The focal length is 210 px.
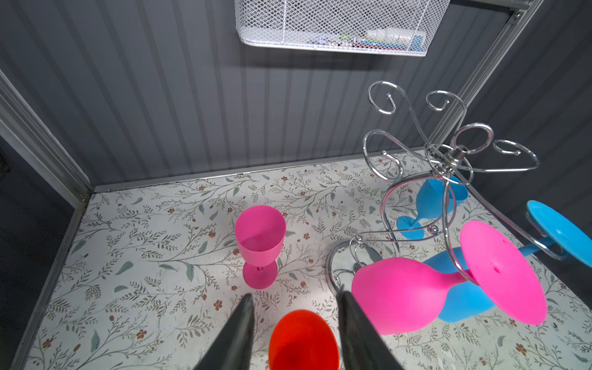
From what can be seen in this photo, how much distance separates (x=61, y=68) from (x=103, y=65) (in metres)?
0.068

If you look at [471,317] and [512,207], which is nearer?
[471,317]

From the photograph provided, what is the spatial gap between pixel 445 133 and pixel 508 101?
206 mm

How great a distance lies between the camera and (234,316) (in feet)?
0.251

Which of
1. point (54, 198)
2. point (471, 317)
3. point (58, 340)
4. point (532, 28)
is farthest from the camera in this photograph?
point (532, 28)

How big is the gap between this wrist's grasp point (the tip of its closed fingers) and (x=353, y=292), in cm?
20.9

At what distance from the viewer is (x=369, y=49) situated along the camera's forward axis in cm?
39.8

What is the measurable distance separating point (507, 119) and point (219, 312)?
3.086 feet

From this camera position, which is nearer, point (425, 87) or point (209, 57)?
point (209, 57)

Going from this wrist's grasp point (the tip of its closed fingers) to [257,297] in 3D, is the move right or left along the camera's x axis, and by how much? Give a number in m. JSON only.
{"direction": "left", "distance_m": 0.077}

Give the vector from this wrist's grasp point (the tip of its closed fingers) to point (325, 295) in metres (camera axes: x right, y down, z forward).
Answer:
(0.063, 0.168, 0.346)

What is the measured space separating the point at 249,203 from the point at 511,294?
50.6 centimetres

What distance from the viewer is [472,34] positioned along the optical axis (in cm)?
59.2

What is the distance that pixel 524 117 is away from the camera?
0.607 m

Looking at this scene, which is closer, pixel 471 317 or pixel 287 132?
pixel 471 317

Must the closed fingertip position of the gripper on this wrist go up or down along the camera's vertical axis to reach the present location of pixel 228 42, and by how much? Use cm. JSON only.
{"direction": "up", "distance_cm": 33.0}

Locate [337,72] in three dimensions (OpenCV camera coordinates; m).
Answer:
(0.109, -0.280, 0.551)

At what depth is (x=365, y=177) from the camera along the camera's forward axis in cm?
69.1

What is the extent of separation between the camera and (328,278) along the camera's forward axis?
0.458 meters

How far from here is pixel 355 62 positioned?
1.797ft

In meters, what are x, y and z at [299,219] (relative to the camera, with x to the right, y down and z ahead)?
(0.010, 0.086, 0.555)

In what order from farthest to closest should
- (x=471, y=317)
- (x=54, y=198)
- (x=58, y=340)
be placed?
(x=54, y=198) > (x=471, y=317) > (x=58, y=340)

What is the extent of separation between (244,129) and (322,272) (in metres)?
0.408

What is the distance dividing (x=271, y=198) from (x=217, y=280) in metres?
0.239

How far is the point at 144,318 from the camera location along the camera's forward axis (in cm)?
37.6

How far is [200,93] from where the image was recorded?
19.15 inches

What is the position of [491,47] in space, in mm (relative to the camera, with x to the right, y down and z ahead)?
(603, -397, 640)
